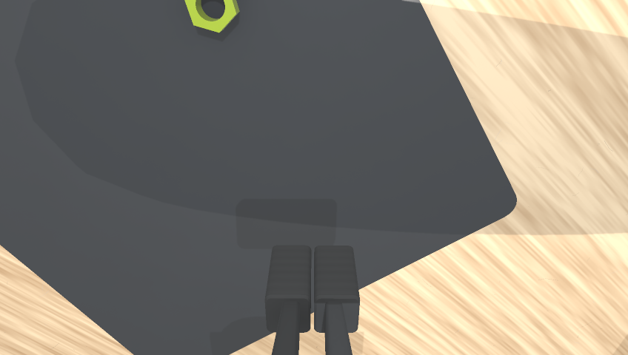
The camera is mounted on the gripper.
<question>What up/down adjustment of the end effector, in its own frame, centers it on the nut (inches)?</question>
<answer>Up by 1.4 in</answer>
<question>Is point x=24, y=245 within a radius of 6 in around the gripper fingertips?</question>
<answer>No</answer>
<question>In the image, to point at point x=415, y=325, up or down for the end effector?</question>
<answer>Down</answer>
